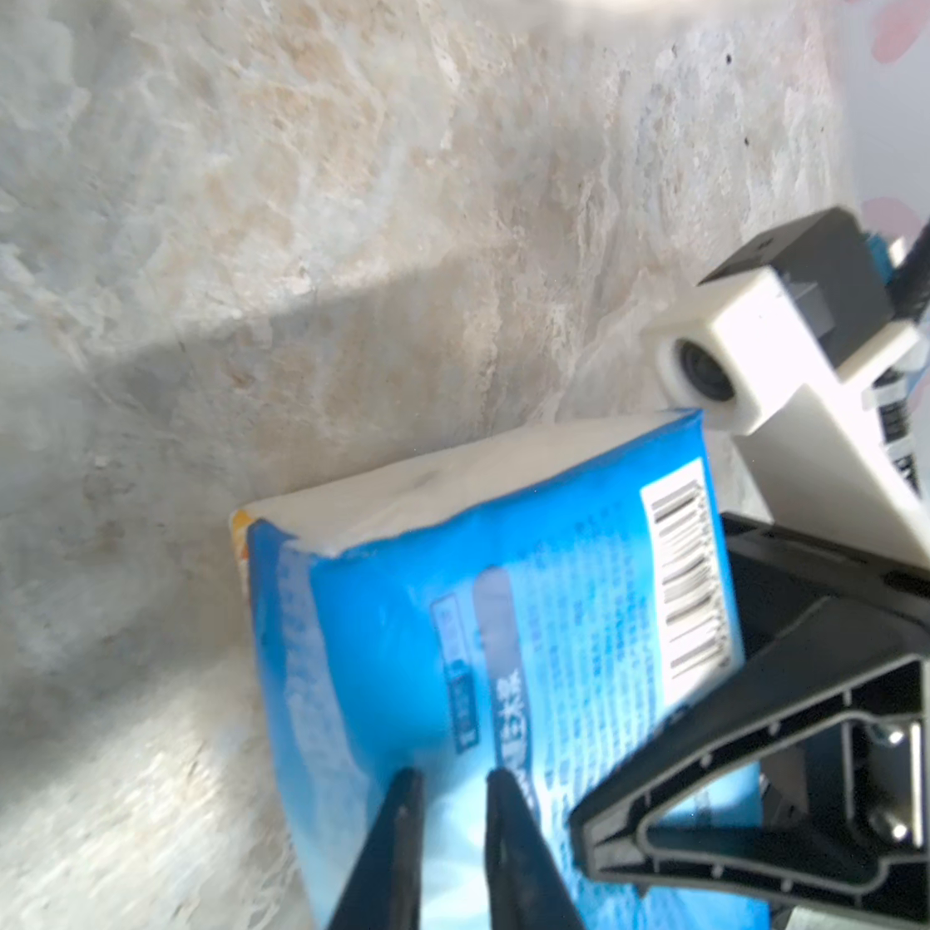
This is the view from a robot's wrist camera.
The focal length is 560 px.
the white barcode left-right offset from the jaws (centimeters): 4.8 to the right
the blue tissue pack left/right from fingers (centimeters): 0.6 to the right
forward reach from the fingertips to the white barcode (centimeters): 2.9
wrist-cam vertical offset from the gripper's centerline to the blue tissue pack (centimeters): 3.0 up
